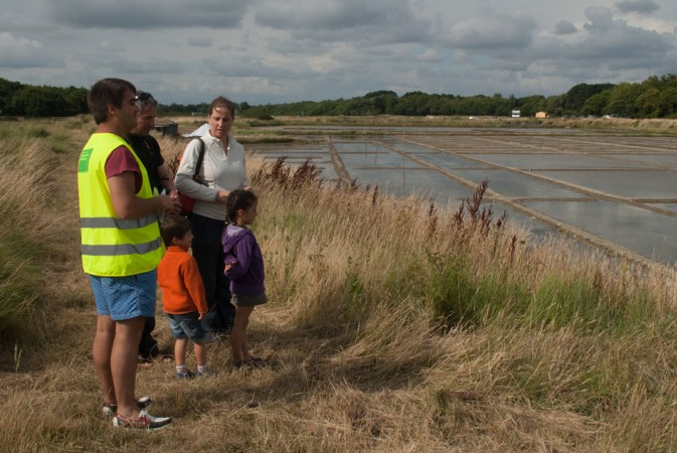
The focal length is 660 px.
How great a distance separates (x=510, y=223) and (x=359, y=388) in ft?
18.2

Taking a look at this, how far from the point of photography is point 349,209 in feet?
30.9

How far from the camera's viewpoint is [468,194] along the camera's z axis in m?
15.5

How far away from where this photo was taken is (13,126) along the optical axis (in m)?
27.2

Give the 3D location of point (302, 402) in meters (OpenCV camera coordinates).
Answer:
(-0.22, 1.06, 4.05)

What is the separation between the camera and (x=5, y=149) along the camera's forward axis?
1322 centimetres

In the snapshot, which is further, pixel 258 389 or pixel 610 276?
pixel 610 276

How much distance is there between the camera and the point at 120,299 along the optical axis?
359 cm

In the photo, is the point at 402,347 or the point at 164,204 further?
the point at 402,347

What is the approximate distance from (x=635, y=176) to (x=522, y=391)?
17.5m

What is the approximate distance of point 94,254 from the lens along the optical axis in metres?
3.54

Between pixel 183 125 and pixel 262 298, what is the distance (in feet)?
158

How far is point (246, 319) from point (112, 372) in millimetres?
1074

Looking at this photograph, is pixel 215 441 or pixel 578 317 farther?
pixel 578 317

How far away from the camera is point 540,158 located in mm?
26340

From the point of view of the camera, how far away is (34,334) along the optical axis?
16.4 feet

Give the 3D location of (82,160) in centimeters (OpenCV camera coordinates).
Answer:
(-135, -35, 352)

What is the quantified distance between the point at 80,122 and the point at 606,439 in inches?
1859

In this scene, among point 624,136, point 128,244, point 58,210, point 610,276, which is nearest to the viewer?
point 128,244

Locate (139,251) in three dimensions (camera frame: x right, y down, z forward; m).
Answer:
(-1.07, 0.13, 3.58)

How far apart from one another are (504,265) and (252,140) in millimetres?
29909

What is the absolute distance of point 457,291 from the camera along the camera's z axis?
569 cm

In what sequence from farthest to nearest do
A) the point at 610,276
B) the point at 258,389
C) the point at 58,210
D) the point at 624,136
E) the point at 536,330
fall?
the point at 624,136
the point at 58,210
the point at 610,276
the point at 536,330
the point at 258,389
